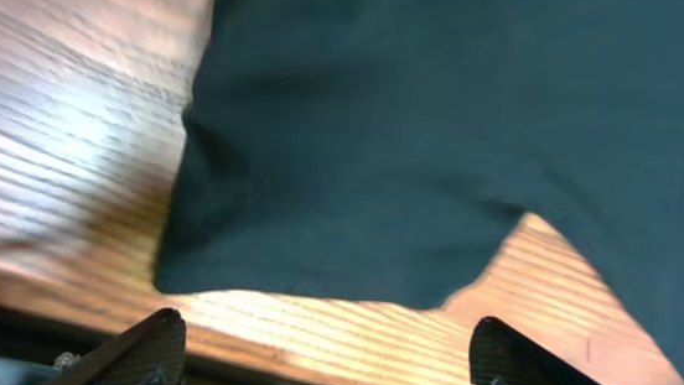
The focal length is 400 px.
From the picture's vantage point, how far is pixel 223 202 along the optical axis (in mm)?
177

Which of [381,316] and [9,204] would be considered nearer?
[9,204]

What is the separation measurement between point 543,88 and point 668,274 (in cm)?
20.3

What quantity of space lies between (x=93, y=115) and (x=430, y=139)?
0.453 feet

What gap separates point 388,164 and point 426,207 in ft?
0.116

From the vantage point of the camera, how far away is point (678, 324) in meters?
0.331

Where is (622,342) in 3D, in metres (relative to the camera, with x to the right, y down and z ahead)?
(0.225, 0.120, 0.327)

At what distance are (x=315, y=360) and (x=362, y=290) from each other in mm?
63

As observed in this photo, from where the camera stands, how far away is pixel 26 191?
0.154 meters

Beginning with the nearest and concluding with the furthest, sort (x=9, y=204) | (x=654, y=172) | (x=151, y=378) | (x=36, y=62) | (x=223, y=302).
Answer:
(x=151, y=378)
(x=36, y=62)
(x=9, y=204)
(x=223, y=302)
(x=654, y=172)

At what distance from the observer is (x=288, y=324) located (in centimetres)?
22.8

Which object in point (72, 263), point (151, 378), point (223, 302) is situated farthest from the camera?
point (223, 302)

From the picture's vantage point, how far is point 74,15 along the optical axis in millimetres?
128

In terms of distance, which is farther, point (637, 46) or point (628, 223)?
point (628, 223)

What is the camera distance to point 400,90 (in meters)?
0.169

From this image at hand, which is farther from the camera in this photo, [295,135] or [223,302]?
[223,302]

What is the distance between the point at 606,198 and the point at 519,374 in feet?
0.650

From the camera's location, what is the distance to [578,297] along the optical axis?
279 mm

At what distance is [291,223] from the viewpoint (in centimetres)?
19.1

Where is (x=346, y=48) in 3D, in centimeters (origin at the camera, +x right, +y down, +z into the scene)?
(0.2, -5.5, 15.4)

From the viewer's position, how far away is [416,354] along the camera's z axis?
271mm

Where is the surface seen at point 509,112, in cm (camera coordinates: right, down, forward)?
(7.7, -3.7, 18.6)

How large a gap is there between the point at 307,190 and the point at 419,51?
76 millimetres
